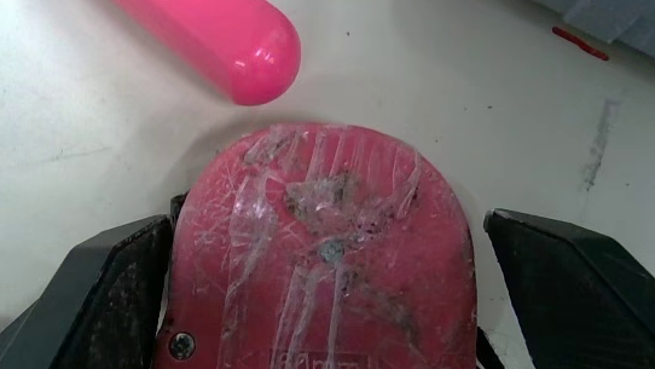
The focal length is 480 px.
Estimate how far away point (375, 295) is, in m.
0.08
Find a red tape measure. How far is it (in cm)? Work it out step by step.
Location: (317, 278)
Endpoints: (171, 266), (475, 284)
Size in pixels = sqrt((475 - 171)**2 + (284 - 266)**2) = 305 px
True size ~ 5.4 cm
Distance from the camera = focal length * true size / size in pixels = 480 * 5.4 / 305 = 8.5 cm
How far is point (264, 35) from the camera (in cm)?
10.0
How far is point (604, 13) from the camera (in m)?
0.11
